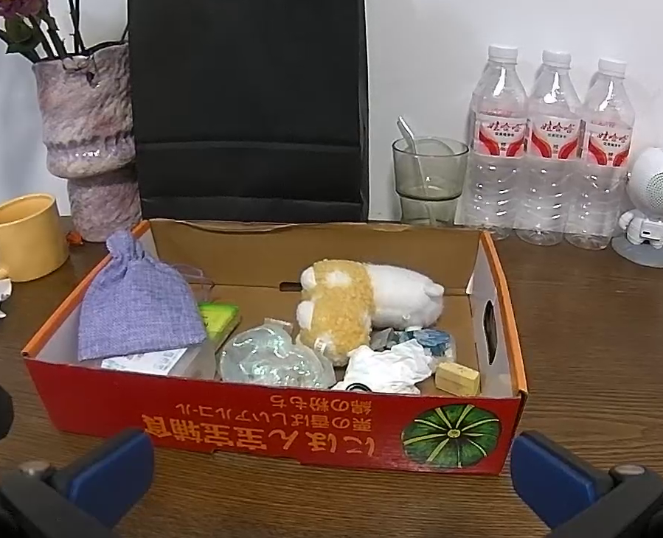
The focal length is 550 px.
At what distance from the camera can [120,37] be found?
63.7cm

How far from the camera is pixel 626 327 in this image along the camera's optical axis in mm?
469

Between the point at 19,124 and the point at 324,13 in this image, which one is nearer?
the point at 324,13

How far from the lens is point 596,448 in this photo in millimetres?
341

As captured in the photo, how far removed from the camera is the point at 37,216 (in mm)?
560

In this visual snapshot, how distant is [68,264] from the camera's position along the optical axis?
1.999 feet

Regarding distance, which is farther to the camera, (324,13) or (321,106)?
(321,106)

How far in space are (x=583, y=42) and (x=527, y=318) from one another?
1.093 feet

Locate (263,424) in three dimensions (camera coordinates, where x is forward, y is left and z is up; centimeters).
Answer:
(32.3, 4.1, -9.4)

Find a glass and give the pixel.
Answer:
(429, 179)

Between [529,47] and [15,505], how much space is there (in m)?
0.639

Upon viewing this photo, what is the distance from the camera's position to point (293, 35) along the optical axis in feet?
1.647

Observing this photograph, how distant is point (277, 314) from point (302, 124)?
0.192m

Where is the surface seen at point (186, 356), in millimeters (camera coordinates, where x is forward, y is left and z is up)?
(378, 103, -61)

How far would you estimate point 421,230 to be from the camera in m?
0.494

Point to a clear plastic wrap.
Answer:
(271, 360)

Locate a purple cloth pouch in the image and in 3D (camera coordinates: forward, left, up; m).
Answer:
(138, 308), at (0.389, 0.143, -0.028)

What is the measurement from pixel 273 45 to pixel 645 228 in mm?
470

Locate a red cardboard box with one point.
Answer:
(259, 422)

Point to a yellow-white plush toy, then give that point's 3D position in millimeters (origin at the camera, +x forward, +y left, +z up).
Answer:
(363, 301), at (434, -25, -25)

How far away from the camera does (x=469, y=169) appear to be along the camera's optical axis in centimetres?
60.0

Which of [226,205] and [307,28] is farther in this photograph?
[226,205]
